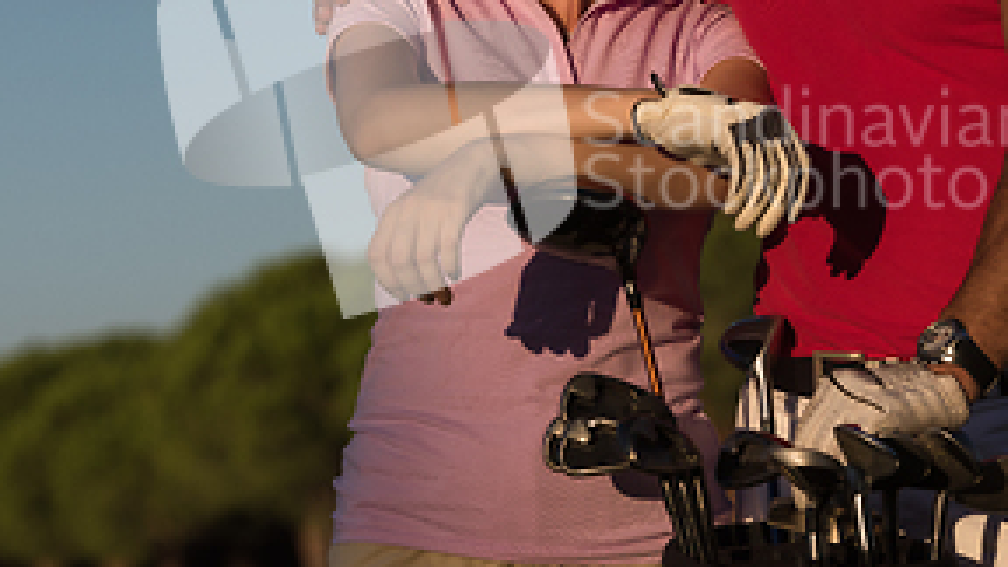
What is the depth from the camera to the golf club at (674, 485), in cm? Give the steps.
Edge pixels: (629, 417), (714, 560)
Physical size across the line of sight: about 23.9 cm
Size in pixels = sqrt((714 - 629)^2 + (560 - 417)^2) = 166 px
Focal length: about 4210 px
Distance from the camera = focal length * physical size / size in pixels = 4210 * 23.9 / 166 = 606.1 cm
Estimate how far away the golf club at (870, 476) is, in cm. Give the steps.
Edge pixels: (860, 428), (886, 561)
Physical size across the line of sight: about 17.9 cm
Size in pixels = sqrt((886 - 860)^2 + (561 - 428)^2) = 136 px
Distance from the camera = focal length * physical size / size in pixels = 4210 * 17.9 / 136 = 554.1 cm
